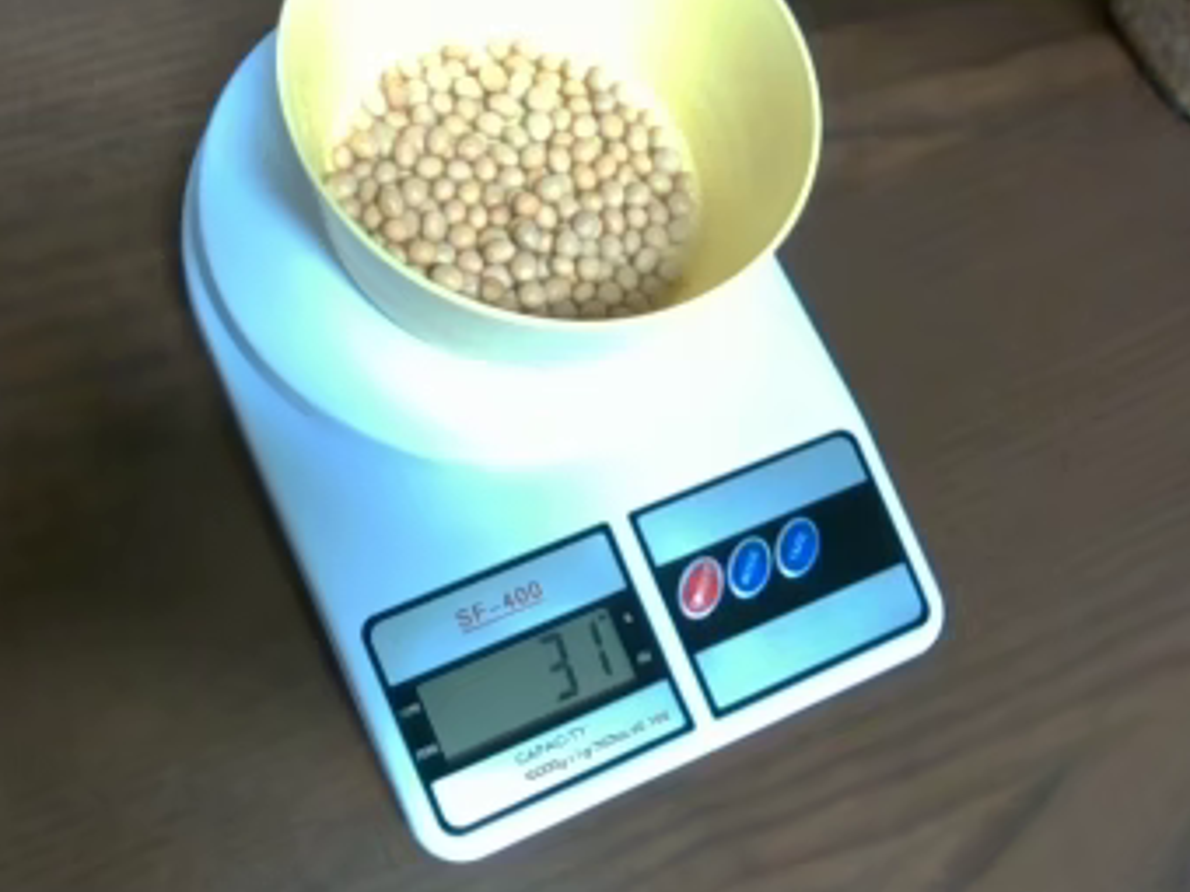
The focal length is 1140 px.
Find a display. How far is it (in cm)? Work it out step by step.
Location: (565, 666)
Opposite edges: (430, 725), (618, 641)
Span in the image = √((618 - 430)² + (725 - 641)²) = 206 px
Physical span ≈ 5.1 cm
Distance = focal length × physical span / span in the image = 1140 × 5.1 / 206 = 28.2 cm
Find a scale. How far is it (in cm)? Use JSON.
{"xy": [607, 543], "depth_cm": 28.2}
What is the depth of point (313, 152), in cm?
25.1
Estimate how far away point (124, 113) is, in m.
0.320
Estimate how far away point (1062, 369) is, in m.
0.338
